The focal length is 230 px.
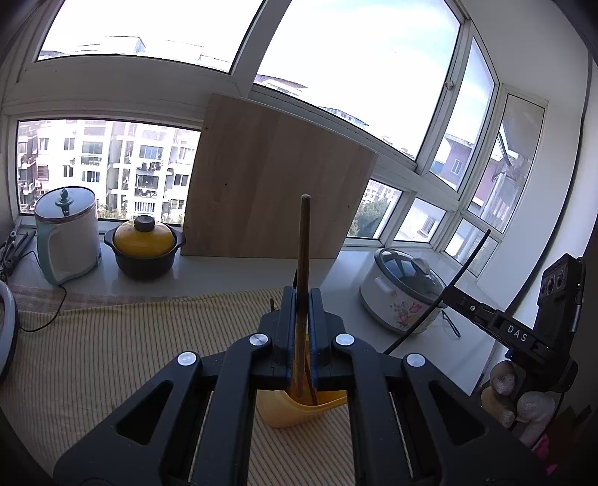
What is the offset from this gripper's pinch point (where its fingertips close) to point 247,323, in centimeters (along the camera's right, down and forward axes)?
(-10.7, 14.6, 31.1)

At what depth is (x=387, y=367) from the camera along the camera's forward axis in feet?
0.220

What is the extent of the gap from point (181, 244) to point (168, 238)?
34mm

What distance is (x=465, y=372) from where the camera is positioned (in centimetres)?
48.4

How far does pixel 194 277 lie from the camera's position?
0.504 m

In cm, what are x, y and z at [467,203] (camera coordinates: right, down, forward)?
(123.7, -24.3, 136.4)

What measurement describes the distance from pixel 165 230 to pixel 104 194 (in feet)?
0.812

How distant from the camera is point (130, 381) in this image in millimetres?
227

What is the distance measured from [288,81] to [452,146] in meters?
1.078

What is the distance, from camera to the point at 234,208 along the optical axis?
566mm

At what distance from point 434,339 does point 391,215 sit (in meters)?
0.667

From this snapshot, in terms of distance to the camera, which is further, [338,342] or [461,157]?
[461,157]

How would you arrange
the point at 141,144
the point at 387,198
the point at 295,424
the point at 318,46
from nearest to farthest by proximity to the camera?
the point at 295,424 < the point at 141,144 < the point at 318,46 < the point at 387,198

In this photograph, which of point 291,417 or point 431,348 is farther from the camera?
point 431,348

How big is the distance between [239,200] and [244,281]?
0.668 feet

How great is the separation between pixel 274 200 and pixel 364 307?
1.325 feet

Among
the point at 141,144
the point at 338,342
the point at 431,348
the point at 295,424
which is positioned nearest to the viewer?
the point at 338,342

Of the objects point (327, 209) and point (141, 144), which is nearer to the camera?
point (141, 144)

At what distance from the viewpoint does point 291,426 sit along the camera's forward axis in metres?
0.272

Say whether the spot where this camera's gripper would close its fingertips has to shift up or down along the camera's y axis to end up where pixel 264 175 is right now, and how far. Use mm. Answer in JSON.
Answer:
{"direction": "up", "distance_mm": 187}

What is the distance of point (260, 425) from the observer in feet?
0.851

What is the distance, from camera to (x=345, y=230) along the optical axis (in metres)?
0.812

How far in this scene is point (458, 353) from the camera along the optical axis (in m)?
0.567

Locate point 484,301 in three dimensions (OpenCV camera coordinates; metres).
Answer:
(1.163, 0.411, 1.058)

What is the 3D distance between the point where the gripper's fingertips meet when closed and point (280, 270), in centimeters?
54.2

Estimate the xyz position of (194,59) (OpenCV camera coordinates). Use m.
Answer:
(-0.244, -0.409, 0.376)

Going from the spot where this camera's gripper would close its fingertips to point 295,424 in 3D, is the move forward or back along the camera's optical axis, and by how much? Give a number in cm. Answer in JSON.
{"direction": "forward", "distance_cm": 13.3}
